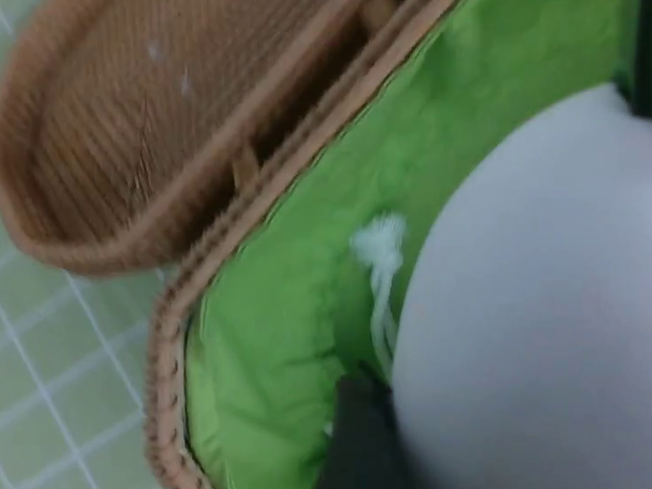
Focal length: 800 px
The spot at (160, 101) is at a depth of 40.1cm.
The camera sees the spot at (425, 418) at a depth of 9.7cm.
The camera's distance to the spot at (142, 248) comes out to 32.1cm.
